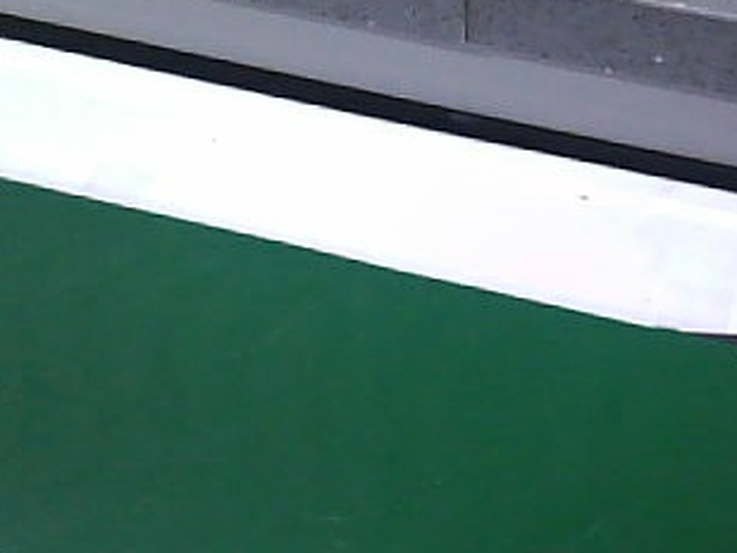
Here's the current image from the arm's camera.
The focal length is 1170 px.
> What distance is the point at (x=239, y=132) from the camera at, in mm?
597mm
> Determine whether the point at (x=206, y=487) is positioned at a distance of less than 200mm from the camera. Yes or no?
no
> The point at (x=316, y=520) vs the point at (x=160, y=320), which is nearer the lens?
the point at (x=316, y=520)
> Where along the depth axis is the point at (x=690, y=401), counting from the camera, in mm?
369mm
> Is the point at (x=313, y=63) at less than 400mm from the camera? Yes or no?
no
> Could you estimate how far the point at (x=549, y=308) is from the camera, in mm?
403mm
